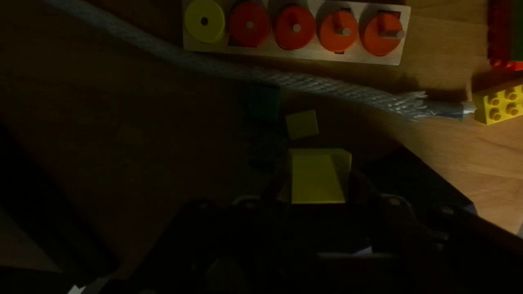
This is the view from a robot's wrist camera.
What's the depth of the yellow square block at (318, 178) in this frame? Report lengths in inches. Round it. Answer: 6 inches
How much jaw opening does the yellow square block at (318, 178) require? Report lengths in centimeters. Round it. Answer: 3 centimeters
